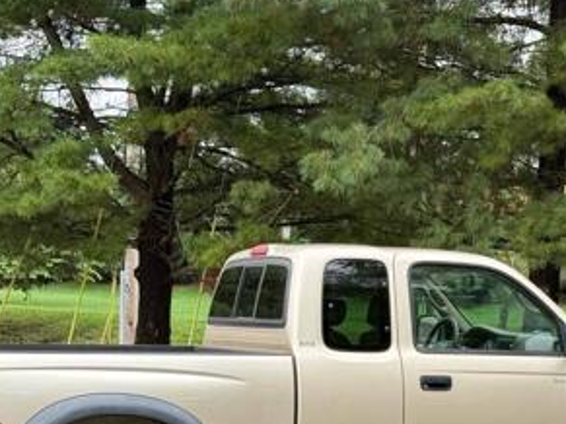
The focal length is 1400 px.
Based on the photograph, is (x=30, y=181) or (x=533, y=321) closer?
(x=533, y=321)

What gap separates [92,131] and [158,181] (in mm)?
1114

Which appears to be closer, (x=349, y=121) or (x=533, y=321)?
(x=533, y=321)

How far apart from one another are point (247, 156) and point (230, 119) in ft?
1.63

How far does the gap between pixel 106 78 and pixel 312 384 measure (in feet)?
34.9

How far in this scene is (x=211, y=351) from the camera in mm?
7455

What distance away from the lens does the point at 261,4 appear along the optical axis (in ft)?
49.6

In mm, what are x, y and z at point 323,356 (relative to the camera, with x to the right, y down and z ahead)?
(214, 758, 7316)

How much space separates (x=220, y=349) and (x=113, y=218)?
9.79 m

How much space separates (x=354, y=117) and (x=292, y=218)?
251cm

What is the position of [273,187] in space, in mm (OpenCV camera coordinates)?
(-119, -298, 17420)

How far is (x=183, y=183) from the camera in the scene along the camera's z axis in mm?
19010

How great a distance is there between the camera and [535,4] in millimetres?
17576

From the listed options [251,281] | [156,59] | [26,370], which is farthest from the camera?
[156,59]

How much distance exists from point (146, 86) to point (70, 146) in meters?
1.15

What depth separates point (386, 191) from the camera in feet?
50.0

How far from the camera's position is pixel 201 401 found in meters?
7.00

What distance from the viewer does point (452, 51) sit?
16376mm

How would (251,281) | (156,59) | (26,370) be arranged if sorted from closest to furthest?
(26,370) < (251,281) < (156,59)

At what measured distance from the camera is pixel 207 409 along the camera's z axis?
276 inches

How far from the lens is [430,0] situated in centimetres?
1659

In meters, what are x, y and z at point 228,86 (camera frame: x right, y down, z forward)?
(-0.65, -1.51, 17.06)

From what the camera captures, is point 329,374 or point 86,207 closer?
point 329,374
